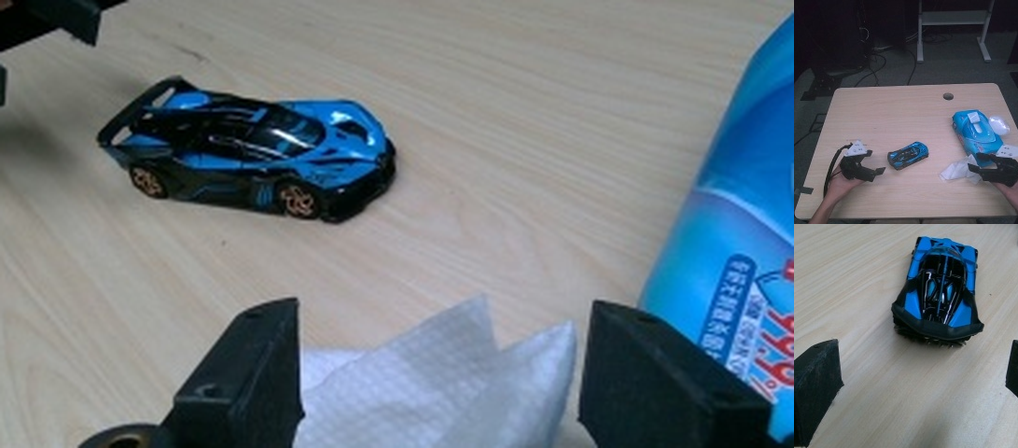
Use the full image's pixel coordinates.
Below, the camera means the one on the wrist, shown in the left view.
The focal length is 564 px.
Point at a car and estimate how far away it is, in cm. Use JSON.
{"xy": [255, 146], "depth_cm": 26.8}
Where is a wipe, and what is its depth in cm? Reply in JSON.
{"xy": [448, 376], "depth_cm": 16.7}
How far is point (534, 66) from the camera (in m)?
0.335
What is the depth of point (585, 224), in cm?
23.7
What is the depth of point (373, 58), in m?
0.374
